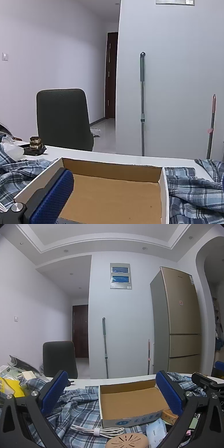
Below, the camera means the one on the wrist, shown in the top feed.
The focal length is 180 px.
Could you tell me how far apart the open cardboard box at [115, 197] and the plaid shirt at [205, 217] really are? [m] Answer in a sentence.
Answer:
The distance separating the open cardboard box at [115, 197] and the plaid shirt at [205, 217] is roughly 0.17 m.
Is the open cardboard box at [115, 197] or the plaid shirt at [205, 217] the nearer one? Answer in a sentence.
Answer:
Between the open cardboard box at [115, 197] and the plaid shirt at [205, 217], the one closer to the camera is the plaid shirt.
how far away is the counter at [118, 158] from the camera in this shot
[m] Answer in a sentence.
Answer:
From the lens, the counter at [118, 158] is about 0.52 m away.
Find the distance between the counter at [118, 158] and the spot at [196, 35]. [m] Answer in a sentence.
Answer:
A straight line from the counter at [118, 158] to the spot at [196, 35] would be 1.20 m long.
